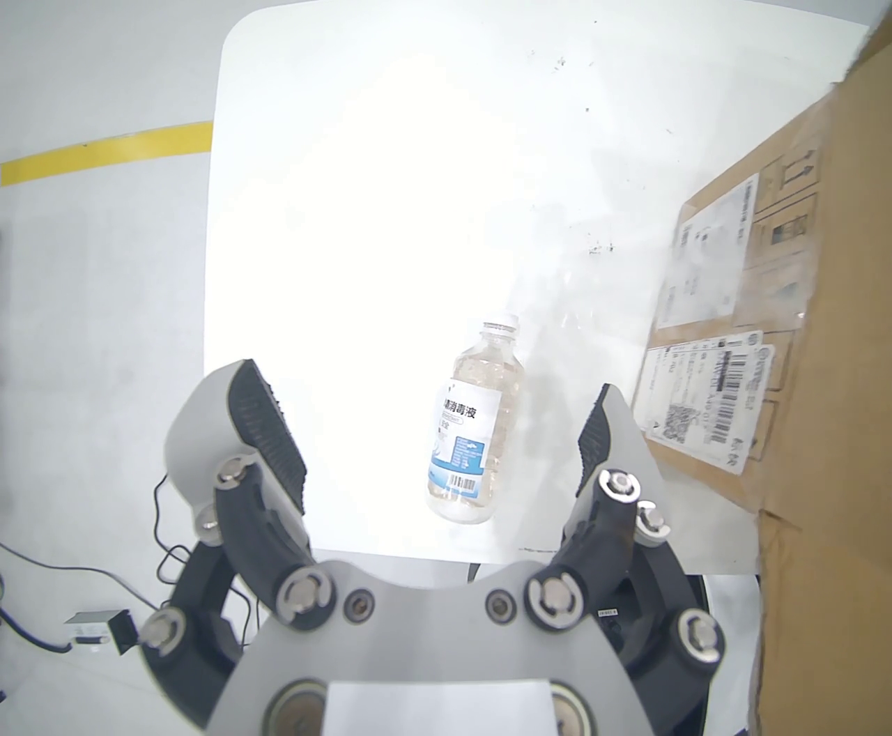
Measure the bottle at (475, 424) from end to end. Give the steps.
Real size: about 18.0 cm
Opposite edges: (453, 520), (501, 313)
Size in the image = sqrt((501 - 453)^2 + (520 - 313)^2) = 212 px
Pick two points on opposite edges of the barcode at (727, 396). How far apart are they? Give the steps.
Real size: about 5.8 cm
Opposite edges: (717, 442), (738, 354)
Size in the image = sqrt((738 - 717)^2 + (442 - 354)^2) = 90 px
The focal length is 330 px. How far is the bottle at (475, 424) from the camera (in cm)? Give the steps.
Distance from the camera = focal length * real size / size in the image = 330 * 18.0 / 212 = 28.0 cm
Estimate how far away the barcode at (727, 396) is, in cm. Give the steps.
Distance from the camera = focal length * real size / size in the image = 330 * 5.8 / 90 = 21.3 cm
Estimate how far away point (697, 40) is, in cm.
30.0
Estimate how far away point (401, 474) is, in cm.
34.6
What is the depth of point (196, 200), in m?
1.002
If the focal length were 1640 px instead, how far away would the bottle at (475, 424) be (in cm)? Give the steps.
Distance from the camera = focal length * real size / size in the image = 1640 * 18.0 / 212 = 139.2 cm
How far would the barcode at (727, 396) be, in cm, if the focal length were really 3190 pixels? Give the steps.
Distance from the camera = focal length * real size / size in the image = 3190 * 5.8 / 90 = 205.6 cm
